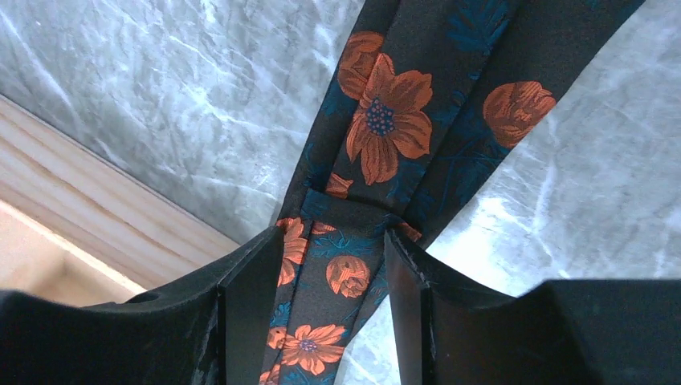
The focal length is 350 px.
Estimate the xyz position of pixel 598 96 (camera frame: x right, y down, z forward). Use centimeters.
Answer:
(8.3, -3.1, 11.4)

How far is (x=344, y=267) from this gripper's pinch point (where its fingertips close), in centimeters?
2.4

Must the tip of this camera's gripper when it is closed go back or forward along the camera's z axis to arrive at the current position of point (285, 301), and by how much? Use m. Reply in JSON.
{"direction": "forward", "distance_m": 0.032}

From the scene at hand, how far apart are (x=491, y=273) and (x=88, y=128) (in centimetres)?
21.1

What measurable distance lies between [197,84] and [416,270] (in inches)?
4.82

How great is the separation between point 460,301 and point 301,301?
125 millimetres

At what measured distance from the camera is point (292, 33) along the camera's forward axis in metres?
0.131

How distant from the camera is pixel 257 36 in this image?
13.5 centimetres

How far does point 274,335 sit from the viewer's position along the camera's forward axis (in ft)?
0.635

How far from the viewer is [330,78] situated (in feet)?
0.443

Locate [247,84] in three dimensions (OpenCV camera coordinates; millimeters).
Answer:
(-41, -44, 145)

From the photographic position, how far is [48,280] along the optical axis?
227 mm

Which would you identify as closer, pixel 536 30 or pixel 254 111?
pixel 536 30

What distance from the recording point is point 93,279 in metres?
0.229

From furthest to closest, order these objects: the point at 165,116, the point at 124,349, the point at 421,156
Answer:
the point at 165,116 > the point at 421,156 > the point at 124,349

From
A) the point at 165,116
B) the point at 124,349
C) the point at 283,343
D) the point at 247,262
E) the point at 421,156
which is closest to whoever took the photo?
the point at 124,349

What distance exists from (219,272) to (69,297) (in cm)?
22.0

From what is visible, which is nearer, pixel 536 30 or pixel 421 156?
pixel 536 30

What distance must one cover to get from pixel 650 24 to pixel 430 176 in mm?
81

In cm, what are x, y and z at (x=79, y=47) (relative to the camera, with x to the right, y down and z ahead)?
(-12.3, -6.6, 15.9)

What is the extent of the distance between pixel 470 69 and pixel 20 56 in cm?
21.0

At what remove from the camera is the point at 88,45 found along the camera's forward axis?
0.157 m

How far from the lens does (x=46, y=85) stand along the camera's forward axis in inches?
6.82

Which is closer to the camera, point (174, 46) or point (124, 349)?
point (124, 349)

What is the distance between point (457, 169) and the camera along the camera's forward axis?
135 millimetres

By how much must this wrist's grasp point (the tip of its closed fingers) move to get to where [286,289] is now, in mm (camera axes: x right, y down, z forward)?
(-25, 32, 29)

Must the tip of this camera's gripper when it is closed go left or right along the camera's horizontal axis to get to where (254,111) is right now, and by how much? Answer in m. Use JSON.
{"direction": "left", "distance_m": 0.034}
